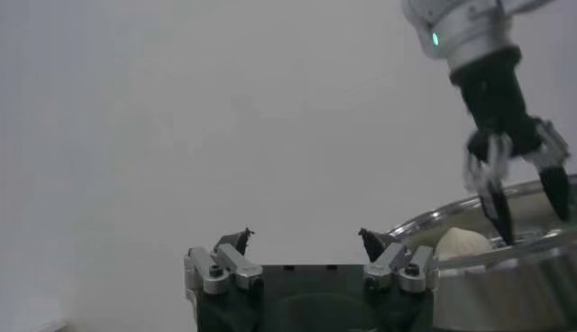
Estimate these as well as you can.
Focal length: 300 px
Can you tell how far pixel column 38, row 189 is from the camera? (in cm) Reply in plain English. Answer: I'd estimate 67.6 cm.
Given pixel column 460, row 172 and pixel column 540, row 315, return the one closer to the camera. Reply in plain English. Answer: Pixel column 540, row 315 sits closer.
Pixel column 196, row 189 nearer to the lens than pixel column 524, row 201? Answer: Nope.
Depth to pixel column 106, row 249, please. (in cm) Reply in plain English. Answer: Its depth is about 67.0 cm.
Distance of pixel column 318, row 14 relative to pixel column 524, row 201? (in cm) Reply in plain English. Answer: Roughly 56.6 cm.
Give me the direct distance from pixel column 38, row 189 to pixel column 460, row 172. (in cm) Reply in plain English. Answer: Roughly 97.2 cm.
From this vantage point, how far off is pixel column 318, row 14? (in cm) Reply in plain English. Answer: I'd say 70.3 cm.
